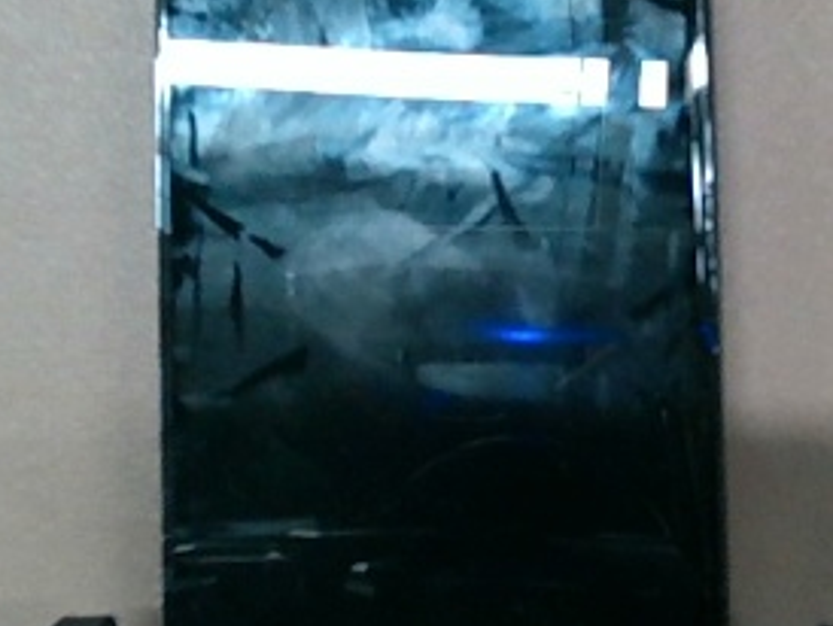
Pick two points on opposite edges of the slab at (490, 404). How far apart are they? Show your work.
Actual size ≈ 6.9 cm
Endpoints: (162, 409), (721, 401)
Apparent size = √((721 - 162)² + (409 - 401)²) = 559 px
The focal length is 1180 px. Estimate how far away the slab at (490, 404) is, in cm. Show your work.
Depth = focal length × actual size / apparent size = 1180 × 6.9 / 559 = 14.6 cm
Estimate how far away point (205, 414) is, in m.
0.145
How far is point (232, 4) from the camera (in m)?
0.146
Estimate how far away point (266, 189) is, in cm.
14.6
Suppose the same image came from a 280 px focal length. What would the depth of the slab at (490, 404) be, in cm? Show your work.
Depth = focal length × actual size / apparent size = 280 × 6.9 / 559 = 3.5 cm
